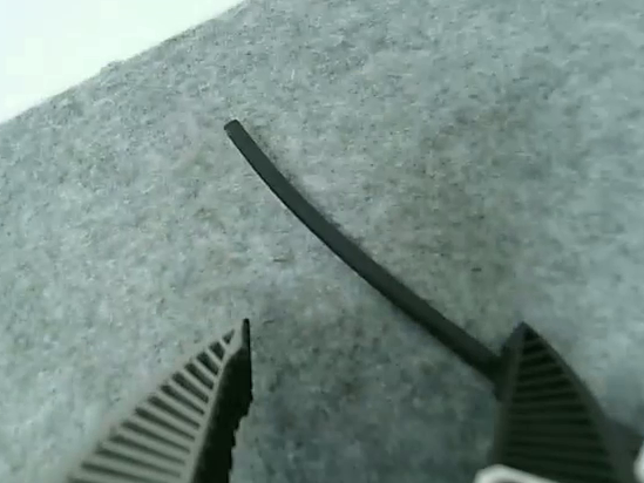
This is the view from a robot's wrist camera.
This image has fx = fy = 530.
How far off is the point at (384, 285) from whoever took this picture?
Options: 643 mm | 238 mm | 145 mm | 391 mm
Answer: 145 mm
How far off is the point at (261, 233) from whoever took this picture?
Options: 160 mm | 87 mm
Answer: 160 mm
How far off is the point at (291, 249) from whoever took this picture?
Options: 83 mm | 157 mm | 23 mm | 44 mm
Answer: 157 mm
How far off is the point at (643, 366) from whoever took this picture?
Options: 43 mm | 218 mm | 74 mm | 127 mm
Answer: 127 mm
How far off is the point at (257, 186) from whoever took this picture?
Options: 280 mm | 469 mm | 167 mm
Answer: 167 mm
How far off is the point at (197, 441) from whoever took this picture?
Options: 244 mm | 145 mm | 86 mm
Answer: 86 mm
